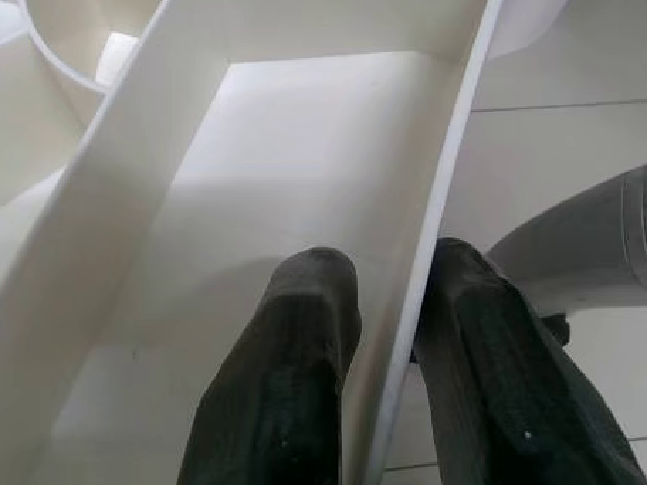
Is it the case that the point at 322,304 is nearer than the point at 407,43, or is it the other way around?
the point at 322,304

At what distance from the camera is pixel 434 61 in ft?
0.482

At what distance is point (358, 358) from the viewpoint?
97 mm

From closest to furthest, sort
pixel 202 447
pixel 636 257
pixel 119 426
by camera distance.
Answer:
pixel 202 447
pixel 119 426
pixel 636 257

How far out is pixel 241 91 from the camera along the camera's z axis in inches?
6.11

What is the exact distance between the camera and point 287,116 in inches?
5.90

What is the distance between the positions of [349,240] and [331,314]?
0.186 ft

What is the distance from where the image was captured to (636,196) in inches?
13.67

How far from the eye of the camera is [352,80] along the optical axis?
152 millimetres

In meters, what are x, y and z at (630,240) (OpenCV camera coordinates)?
(0.187, -0.001, 0.350)

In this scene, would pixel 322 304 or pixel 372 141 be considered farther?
pixel 372 141

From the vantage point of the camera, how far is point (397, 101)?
14.5 centimetres

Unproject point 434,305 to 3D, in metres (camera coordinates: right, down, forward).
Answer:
(0.015, 0.009, 0.081)

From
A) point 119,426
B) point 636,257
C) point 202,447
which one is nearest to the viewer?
point 202,447

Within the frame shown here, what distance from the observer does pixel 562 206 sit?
430 mm

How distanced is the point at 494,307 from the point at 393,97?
86mm

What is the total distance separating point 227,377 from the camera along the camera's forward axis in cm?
6.8

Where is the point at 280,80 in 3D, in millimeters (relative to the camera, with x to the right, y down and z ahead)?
(-12, -44, 156)

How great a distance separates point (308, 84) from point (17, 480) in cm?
11.2

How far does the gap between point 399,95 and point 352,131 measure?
15mm

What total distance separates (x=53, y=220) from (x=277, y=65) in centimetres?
7.8

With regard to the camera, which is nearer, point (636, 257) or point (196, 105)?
point (196, 105)
